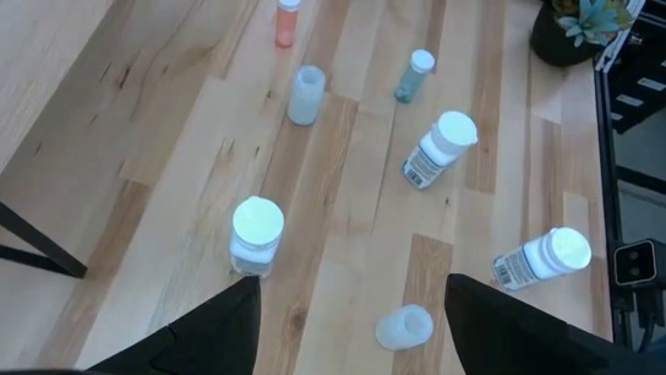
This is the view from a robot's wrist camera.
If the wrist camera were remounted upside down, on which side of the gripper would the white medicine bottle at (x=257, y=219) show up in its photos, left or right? Right
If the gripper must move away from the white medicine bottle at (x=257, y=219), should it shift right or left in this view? Right
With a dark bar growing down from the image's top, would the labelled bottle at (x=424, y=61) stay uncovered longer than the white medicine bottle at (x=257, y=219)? No
